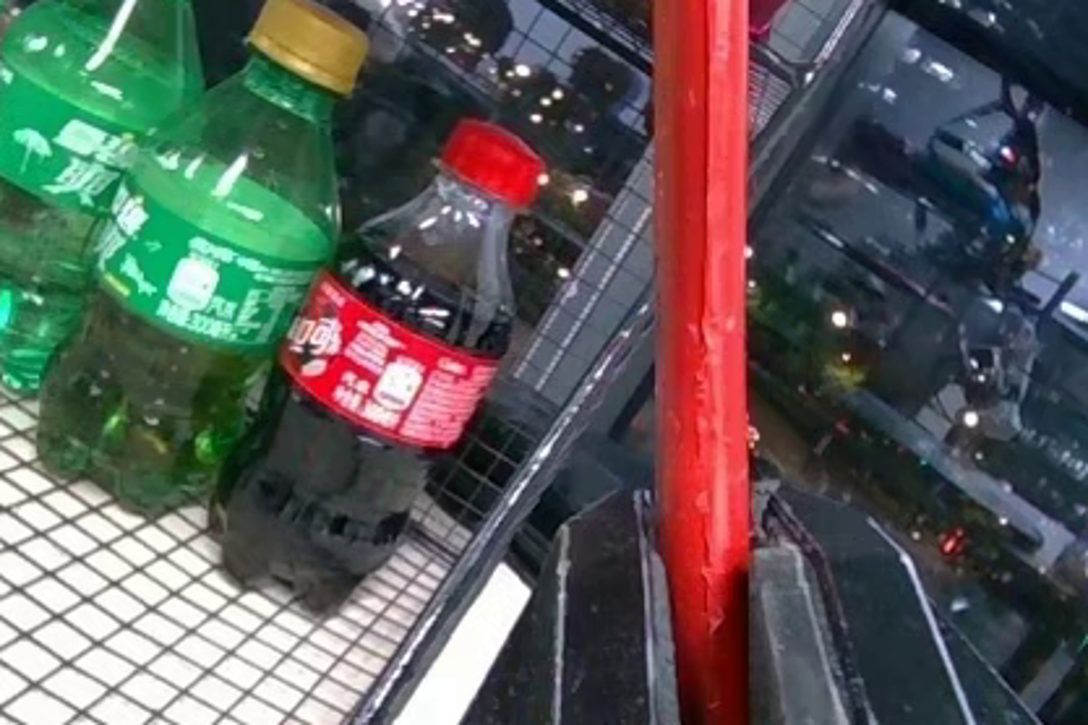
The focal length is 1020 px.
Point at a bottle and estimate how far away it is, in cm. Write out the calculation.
Location: (217, 238)
Edges: (94, 478), (333, 14)
Apparent span = √((333 − 94)² + (478 − 14)²) = 522 px
Real span ≈ 14.8 cm
Depth = focal length × real span / apparent span = 1020 × 14.8 / 522 = 28.9 cm
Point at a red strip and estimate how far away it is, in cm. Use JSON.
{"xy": [703, 517], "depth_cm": 7.6}
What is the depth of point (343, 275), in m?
0.285
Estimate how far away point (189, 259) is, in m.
0.270
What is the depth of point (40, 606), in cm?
25.2
